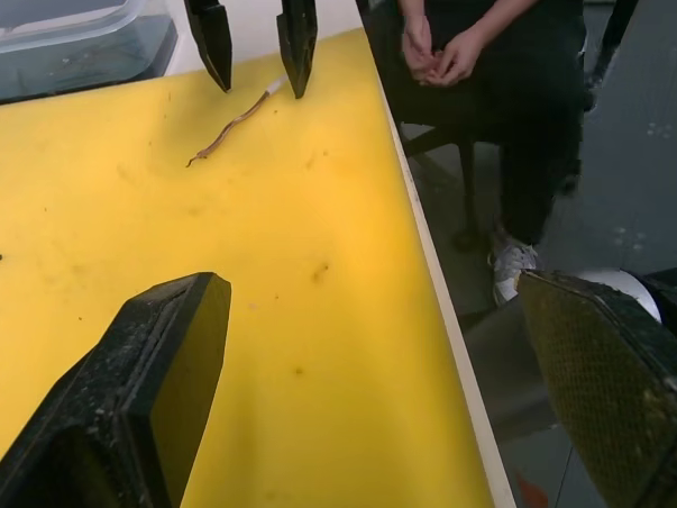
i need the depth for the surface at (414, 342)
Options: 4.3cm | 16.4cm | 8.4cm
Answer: 16.4cm
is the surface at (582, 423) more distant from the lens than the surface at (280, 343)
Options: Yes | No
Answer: No
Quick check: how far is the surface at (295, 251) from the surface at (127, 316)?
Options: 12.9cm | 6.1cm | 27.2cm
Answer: 12.9cm
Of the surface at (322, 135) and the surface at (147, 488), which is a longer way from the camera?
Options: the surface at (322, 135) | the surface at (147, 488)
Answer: the surface at (322, 135)
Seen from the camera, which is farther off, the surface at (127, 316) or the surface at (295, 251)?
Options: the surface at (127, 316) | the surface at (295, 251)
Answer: the surface at (295, 251)
